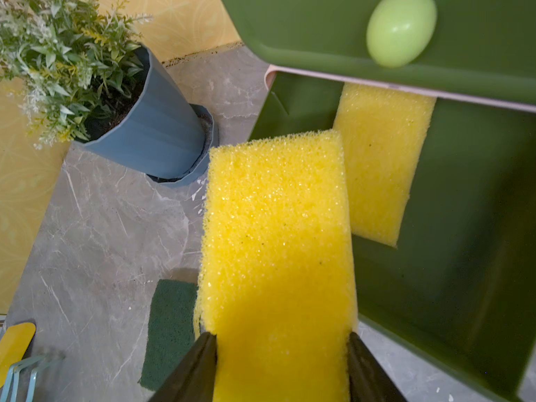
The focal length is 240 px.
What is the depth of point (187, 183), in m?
0.353
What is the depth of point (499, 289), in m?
0.135
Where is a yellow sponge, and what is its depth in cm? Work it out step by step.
Pixel: (277, 283)
Edge pixels: (199, 284), (353, 272)
Span in the image = √((353 − 199)² + (284 − 272)²) = 154 px
Actual span ≈ 6.2 cm
Distance = focal length × actual span ÷ span in the image = 240 × 6.2 ÷ 154 = 9.7 cm
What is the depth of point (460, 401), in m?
0.193
